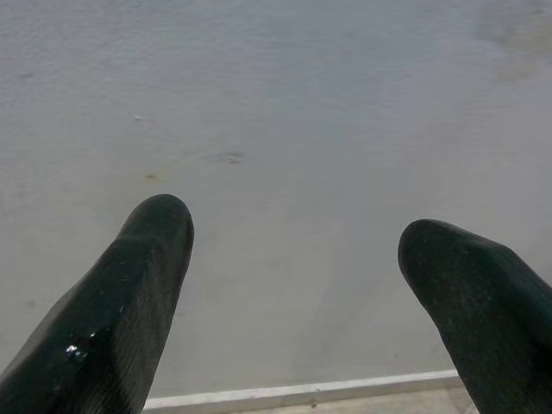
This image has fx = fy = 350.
**Who's farther from the camera here, pixel x=190, y=117 or pixel x=444, y=118? Reply in plain English.**
My answer is pixel x=444, y=118.

**Estimate the distance from the camera to pixel x=267, y=295. In mm, please. Reply in plain English.**
I'd estimate 484 millimetres.

**how far past pixel x=381, y=34 is pixel x=247, y=144, depth-wise
In mm, please. Reply in plain English.**
Pixel x=247, y=144 sits 47 millimetres further back.

**how far pixel x=444, y=118 from pixel x=247, y=144
In mm, please. Reply in plain English.**
192 millimetres or so.

**How far back from the lens is pixel x=244, y=152? In mm, please. Reply in plain English.**
I'd say 323 millimetres.

